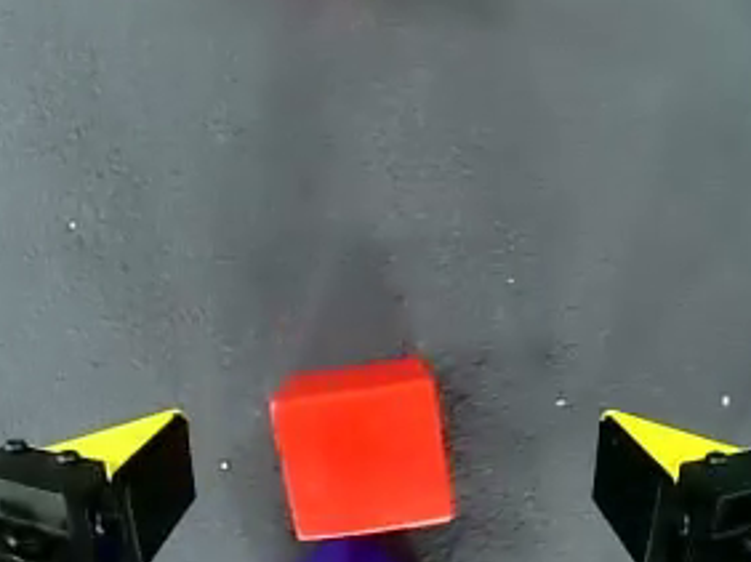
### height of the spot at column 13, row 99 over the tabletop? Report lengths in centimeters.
0cm

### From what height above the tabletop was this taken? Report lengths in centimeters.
13cm

